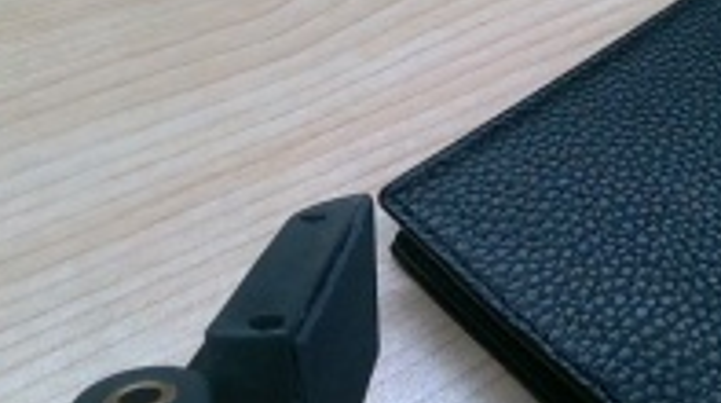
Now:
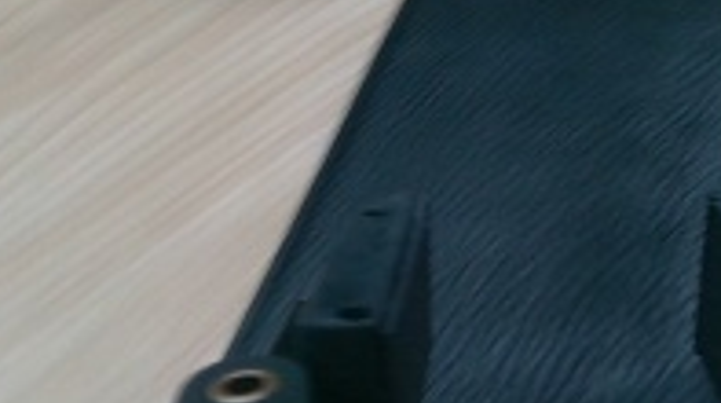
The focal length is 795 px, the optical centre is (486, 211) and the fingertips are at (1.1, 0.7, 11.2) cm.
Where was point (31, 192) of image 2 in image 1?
[354, 62]
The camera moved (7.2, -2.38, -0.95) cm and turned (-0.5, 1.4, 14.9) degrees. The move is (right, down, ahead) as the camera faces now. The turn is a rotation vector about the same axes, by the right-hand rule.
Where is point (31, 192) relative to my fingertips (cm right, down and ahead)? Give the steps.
Match in image 1: (354, 62)
Lens distortion: small
Corrected for the turn = (354, 62) rotated by (0.5, -1.4, -14.9) degrees = (299, 96)
Disparity in x = 299 - 31 = 268 px
Pixels from centre = 299 - 486 = -187 px
Depth = (focal length * move right - pixels from centre * move ahead) / disparity = (795 * 7.2 - (-187) * (-0.95)) / 268 = (5724 - 177.65) / 268 = 5546.35 / 268 = 20.7 cm
Right of the camera: about -12.0 cm
Down from the camera: about -0.5 cm
Offset = (right, down, depth) - fingertips = (-12.0, -0.5, 20.7) - (1.1, 0.7, 11.2) = (-13.1, -1.2, 9.5) cm
Between the fingers? no
